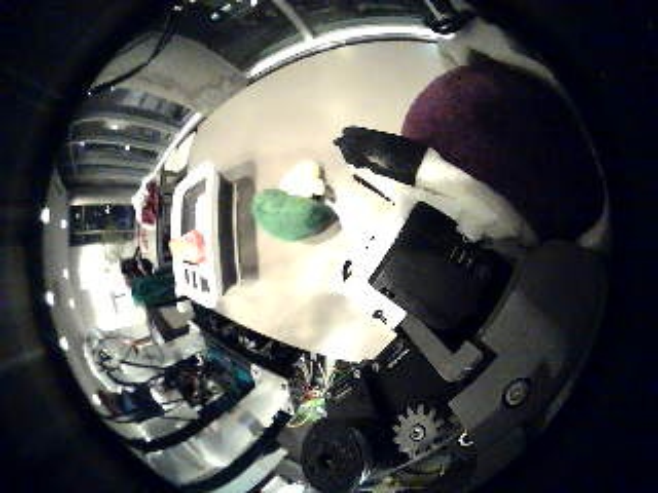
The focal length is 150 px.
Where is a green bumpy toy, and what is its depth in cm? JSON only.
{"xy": [290, 218], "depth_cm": 24.6}
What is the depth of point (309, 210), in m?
0.240
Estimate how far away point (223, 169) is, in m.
0.459
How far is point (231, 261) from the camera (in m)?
0.379
